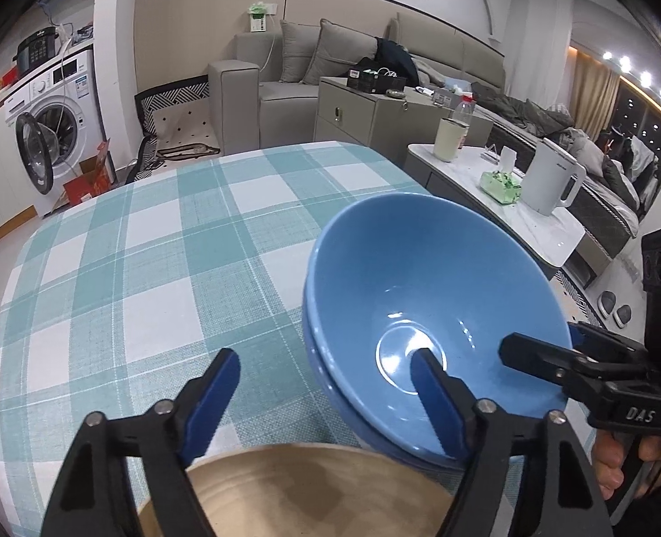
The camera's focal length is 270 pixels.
[request] Where in the image can you see the tan wooden plate?
[reply] (x=302, y=500)
[request] Locate a white kettle with one point.
[reply] (x=548, y=185)
[request] What's the range from the camera to the surface at (x=329, y=202)? Report lengths in mm. Say it as you would aloud.
[reply] Three hundred forty-two millimetres.
[request] How far from the camera would you say the surface at (x=309, y=197) is? Report lengths in mm. Say it as you would aloud.
[reply] Three hundred forty-five millimetres.
[request] Point to the checked tablecloth.
[reply] (x=153, y=260)
